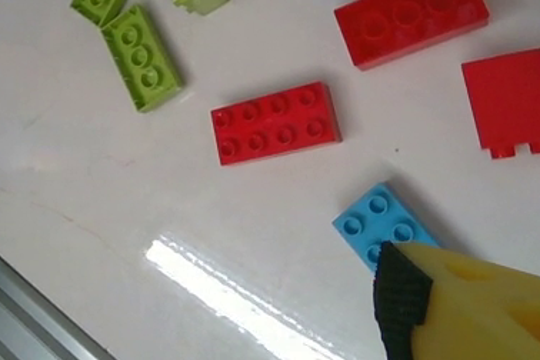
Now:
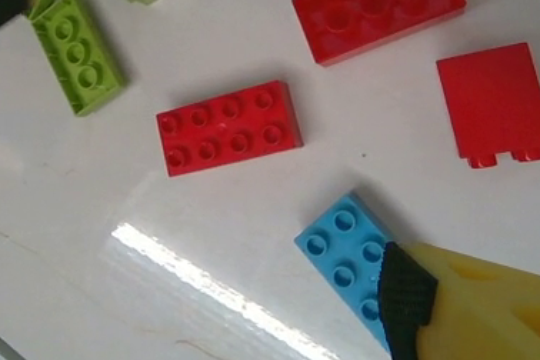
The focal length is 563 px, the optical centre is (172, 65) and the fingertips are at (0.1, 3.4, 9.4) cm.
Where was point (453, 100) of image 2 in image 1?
[476, 98]
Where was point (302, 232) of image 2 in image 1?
[339, 215]
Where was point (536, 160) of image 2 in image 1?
out of view
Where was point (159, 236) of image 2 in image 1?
[209, 221]
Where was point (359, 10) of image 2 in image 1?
[394, 21]
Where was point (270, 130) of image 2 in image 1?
[312, 125]
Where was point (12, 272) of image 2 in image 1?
[74, 252]
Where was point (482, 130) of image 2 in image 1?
[502, 125]
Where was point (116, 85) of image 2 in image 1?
[175, 85]
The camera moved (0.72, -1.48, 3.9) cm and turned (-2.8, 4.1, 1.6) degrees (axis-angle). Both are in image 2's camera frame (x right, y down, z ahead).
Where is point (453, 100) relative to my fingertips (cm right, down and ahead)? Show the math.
Match in image 1: (476, 98)
Lens distortion: small
Corrected for the turn = (476, 98) rotated by (2.8, -4.1, -1.6) degrees = (426, 62)
Parallax in y = 62 - 100 = -38 px
Pixels from centre = 62 - 65 = -3 px
Depth = (focal length * move down - pixels from centre * move ahead) / parallax = (563 * (-1.48) - (-3) * 3.9) / (-38) = (-833.24 - (-11.7)) / (-38) = -821.54 / (-38) = 21.6 cm
Right of the camera = (x - centre x) * depth / focal length = (453 - 172) * 21.6 / 563 = 10.8 cm
Down from the camera = (y - centre y) * depth / focal length = (100 - 65) * 21.6 / 563 = 1.3 cm
Offset = (right, down, depth) - fingertips = (10.8, 1.3, 21.6) - (0.1, 3.4, 9.4) = (10.7, -2.1, 12.2) cm
Between the fingers? no
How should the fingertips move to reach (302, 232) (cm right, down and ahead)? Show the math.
Match in image 1: (339, 215)
Lens distortion: small
Corrected for the turn = (339, 215) rotated by (2.8, -4.1, -1.6) degrees = (298, 179)
Parallax in y = 179 - 232 = -53 px
Pixels from centre = 179 - 65 = 114 px
Depth = (focal length * move down - pixels from centre * move ahead) / parallax = (563 * (-1.48) - 114 * 3.9) / (-53) = (-833.24 - 444.6) / (-53) = -1277.84 / (-53) = 24.1 cm
Right of the camera = (x - centre x) * depth / focal length = (302 - 172) * 24.1 / 563 = 5.6 cm
Down from the camera = (y - centre y) * depth / focal length = (232 - 65) * 24.1 / 563 = 7.1 cm
Offset = (right, down, depth) - fingertips = (5.6, 7.1, 24.1) - (0.1, 3.4, 9.4) = (5.5, 3.7, 14.7) cm
Between the fingers? no
